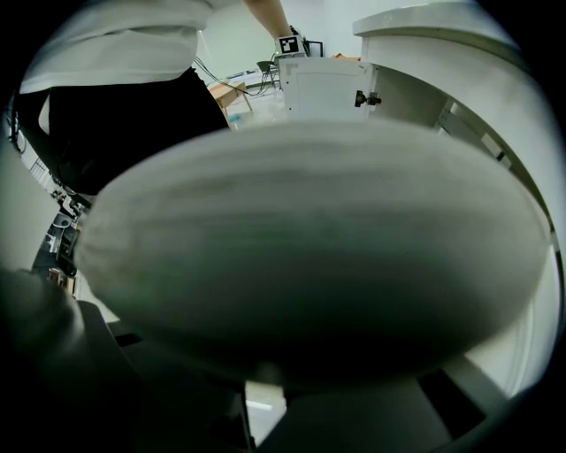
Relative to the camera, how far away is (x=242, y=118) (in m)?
1.453

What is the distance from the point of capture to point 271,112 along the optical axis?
4.744ft

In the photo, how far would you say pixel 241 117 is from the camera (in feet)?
4.835
